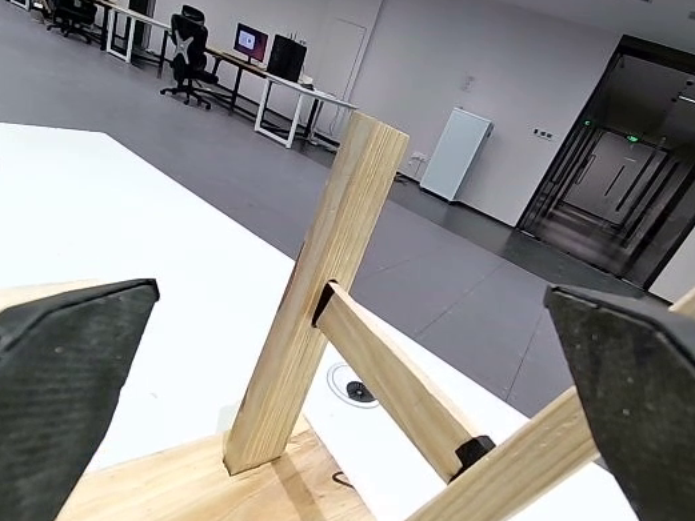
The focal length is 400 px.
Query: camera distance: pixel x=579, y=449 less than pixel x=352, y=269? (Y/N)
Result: Y
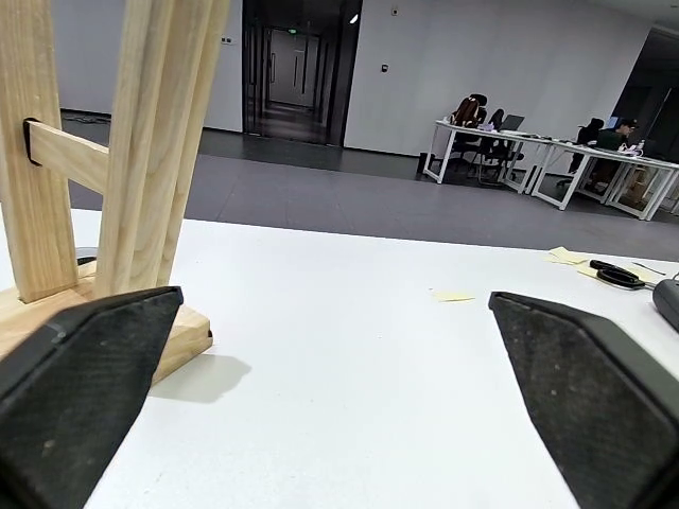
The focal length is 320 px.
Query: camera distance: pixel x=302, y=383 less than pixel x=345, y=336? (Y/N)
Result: Y
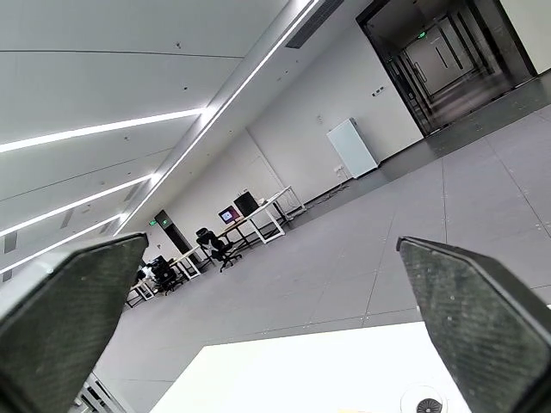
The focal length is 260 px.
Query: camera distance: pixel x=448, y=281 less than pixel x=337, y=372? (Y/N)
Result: Y
